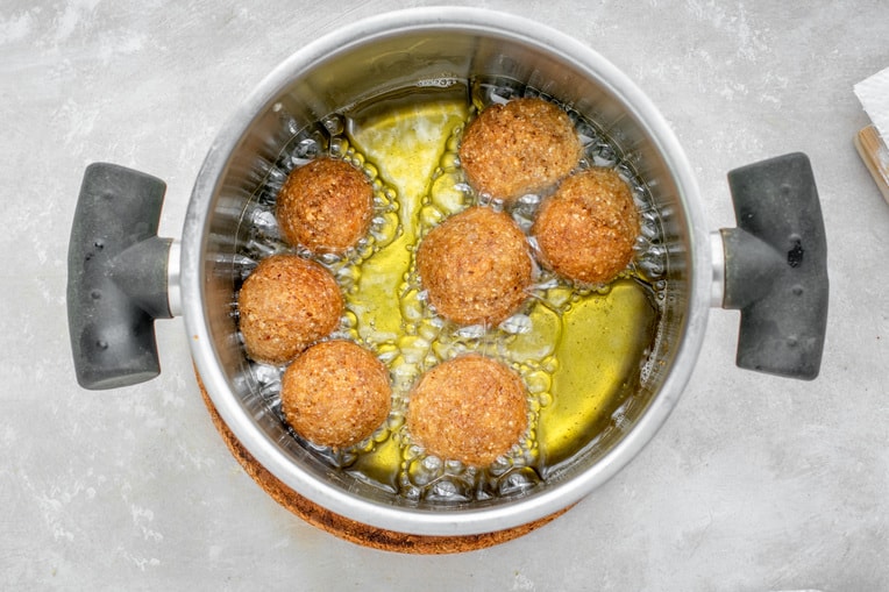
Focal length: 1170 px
Operator: How long would a straight line from the cork trivet at column 348, row 523 to the fried dough ball at column 519, row 148 be?
Robot: 17.9 centimetres
Operator: When you look at this picture and think about how far things are from the camera, which would you say is nearer, the surface at column 52, row 72 or the fried dough ball at column 519, row 148?
Robot: The fried dough ball at column 519, row 148
Operator: what depth is the cork trivet at column 348, row 523 at
Robot: 51.3 centimetres
Operator: Distance, the surface at column 584, row 0 to the surface at column 661, row 321?
Robot: 17.1 centimetres
Operator: What is the true 3D distance from the surface at column 82, row 447 to the surface at column 52, row 72?
Robot: 18.8 centimetres
